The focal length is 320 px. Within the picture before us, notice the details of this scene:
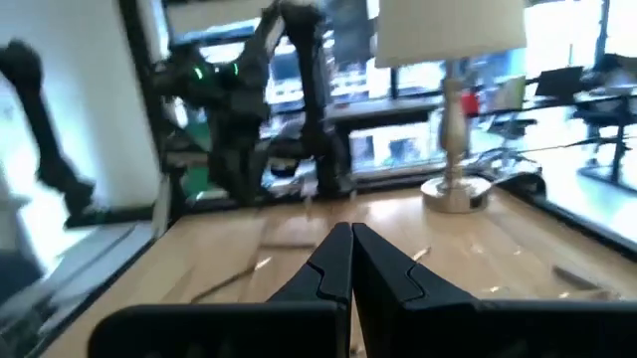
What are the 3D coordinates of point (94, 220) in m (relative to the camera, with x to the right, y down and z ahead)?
(-0.551, 0.096, 0.764)

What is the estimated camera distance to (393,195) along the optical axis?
0.733m

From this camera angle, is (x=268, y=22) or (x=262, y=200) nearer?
(x=268, y=22)

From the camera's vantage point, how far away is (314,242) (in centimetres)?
56.0

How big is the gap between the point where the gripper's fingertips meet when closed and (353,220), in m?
0.526

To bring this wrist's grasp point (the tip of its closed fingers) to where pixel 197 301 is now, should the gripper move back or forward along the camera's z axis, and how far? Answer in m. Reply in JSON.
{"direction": "forward", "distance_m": 0.322}

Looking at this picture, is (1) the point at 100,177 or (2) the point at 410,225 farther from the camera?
(1) the point at 100,177

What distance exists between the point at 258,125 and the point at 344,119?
74.8cm

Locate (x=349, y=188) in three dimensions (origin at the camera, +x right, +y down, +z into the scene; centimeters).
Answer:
(5.8, 1.9, 74.7)

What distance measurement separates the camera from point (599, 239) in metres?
0.447

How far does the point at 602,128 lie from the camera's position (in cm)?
316.5

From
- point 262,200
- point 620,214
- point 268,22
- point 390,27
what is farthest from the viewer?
point 620,214

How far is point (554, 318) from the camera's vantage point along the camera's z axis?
3.5 cm

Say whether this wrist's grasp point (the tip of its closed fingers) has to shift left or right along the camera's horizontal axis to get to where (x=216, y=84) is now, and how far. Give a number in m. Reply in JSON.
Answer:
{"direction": "left", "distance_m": 0.157}

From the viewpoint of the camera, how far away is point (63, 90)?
261.8cm

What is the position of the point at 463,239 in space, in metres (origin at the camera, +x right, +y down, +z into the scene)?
(0.219, 0.093, 0.509)

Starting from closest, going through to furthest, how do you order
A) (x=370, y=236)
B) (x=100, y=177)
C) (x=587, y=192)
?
(x=370, y=236), (x=587, y=192), (x=100, y=177)

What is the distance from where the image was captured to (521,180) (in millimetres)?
655

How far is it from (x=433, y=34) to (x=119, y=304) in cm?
59.4

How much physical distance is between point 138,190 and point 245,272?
3.192m

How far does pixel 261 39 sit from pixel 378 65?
8.05 inches

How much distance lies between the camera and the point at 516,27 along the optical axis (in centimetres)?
47.0

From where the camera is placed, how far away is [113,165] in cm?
298.1

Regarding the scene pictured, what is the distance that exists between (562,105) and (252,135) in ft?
9.015

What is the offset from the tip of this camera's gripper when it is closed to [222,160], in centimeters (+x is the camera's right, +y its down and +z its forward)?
(-13.5, -4.2, 28.5)

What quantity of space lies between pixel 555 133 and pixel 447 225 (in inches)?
148.00
